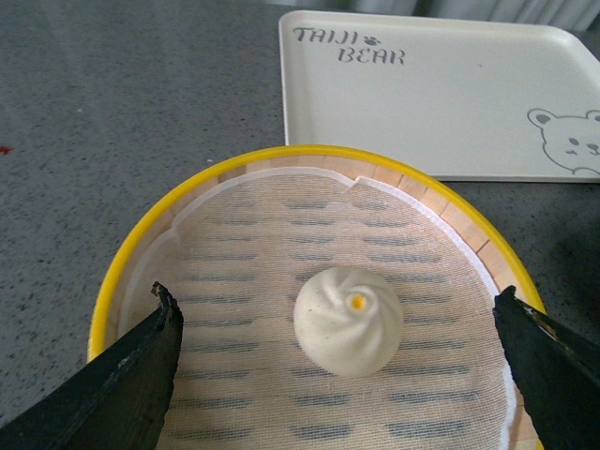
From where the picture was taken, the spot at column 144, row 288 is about 19.8 cm away.
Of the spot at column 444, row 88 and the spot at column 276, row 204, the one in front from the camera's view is the spot at column 276, row 204.
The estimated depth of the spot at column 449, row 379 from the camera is 20.1 cm.
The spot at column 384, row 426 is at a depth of 18.5 cm.
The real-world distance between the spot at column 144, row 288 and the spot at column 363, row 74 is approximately 34.0 cm.
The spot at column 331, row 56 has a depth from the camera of 43.6 cm.
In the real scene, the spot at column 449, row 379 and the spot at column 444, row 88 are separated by 33.7 cm, point to point.
